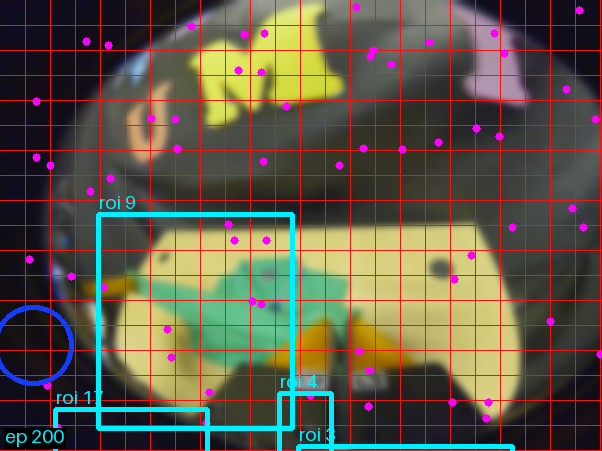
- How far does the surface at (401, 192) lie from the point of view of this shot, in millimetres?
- Seen from the camera, the surface at (401, 192) lies at a depth of 404 mm.
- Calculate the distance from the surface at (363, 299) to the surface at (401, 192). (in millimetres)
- The segment joining the surface at (363, 299) and the surface at (401, 192) has a length of 274 mm.
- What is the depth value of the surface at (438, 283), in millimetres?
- The distance between the lens and the surface at (438, 283) is 309 mm.
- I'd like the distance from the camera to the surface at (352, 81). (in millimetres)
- The range from the camera to the surface at (352, 81) is 253 mm.
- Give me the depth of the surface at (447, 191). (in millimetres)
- The distance between the lens and the surface at (447, 191) is 353 mm.
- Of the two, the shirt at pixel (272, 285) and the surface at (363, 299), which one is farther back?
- Comparing the surface at (363, 299) and the shirt at pixel (272, 285), the more distant object is the shirt at pixel (272, 285).
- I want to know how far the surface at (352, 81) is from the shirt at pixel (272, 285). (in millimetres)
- distance from the surface at (352, 81) to the shirt at pixel (272, 285) is roughly 471 mm
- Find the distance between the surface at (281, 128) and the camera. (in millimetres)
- In this image, the depth of the surface at (281, 128) is roughly 369 mm.
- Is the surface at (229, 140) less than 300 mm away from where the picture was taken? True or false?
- false
